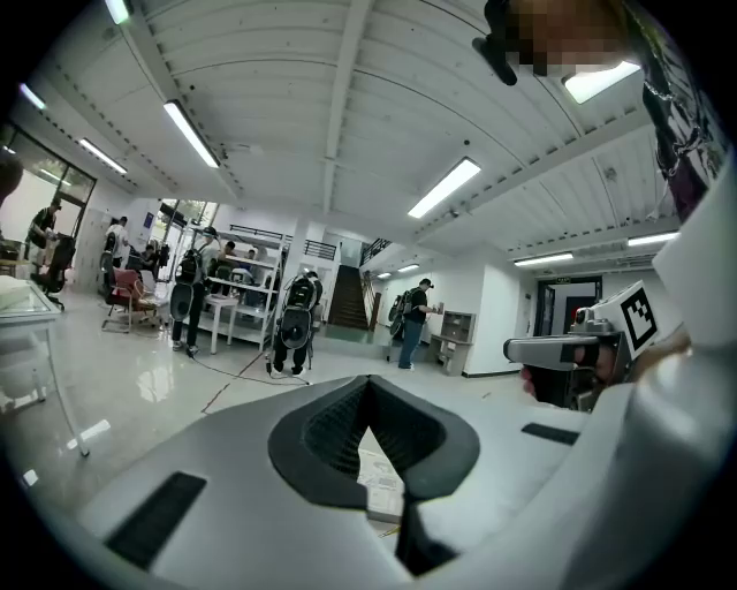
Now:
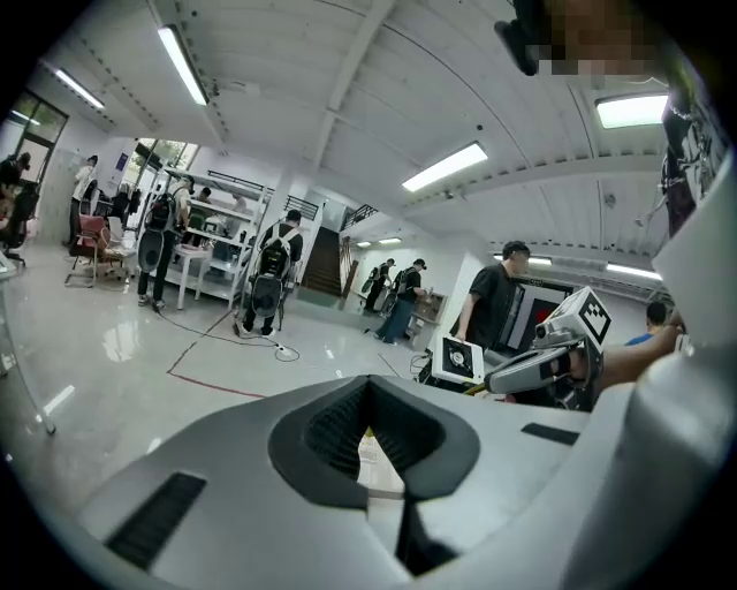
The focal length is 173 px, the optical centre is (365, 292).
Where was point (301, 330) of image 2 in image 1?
[330, 367]
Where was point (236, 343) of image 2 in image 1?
[268, 384]
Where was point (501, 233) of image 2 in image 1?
[516, 238]
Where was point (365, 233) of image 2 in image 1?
[383, 264]
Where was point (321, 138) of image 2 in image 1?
[326, 185]
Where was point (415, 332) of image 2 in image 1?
[448, 356]
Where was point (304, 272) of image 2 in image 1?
[330, 310]
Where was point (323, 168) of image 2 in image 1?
[332, 211]
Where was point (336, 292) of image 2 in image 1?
[363, 325]
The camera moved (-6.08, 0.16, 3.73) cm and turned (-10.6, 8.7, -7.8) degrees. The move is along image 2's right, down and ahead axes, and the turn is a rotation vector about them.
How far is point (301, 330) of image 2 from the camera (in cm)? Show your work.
Same point in image 1: (330, 367)
Lens distortion: small
Without the rotation = (330, 367) rotated by (10.6, -8.7, 7.8) degrees = (297, 327)
Parallax in x = 297 - 301 = -4 px, too small to triangulate
Depth ≈ 265.7 cm
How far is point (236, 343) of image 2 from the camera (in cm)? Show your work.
Same point in image 1: (268, 384)
Lens distortion: too large to triangulate
Depth ≈ 160.2 cm
